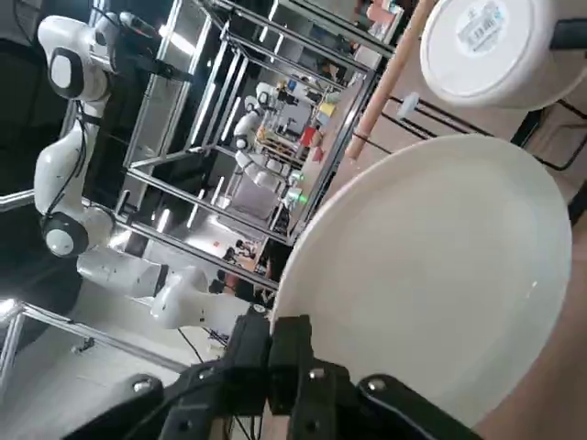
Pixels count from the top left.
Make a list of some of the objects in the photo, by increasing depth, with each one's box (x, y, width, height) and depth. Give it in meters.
1. white mug: [420, 0, 167, 111], 0.236 m
2. wooden rolling pin: [346, 0, 91, 160], 0.291 m

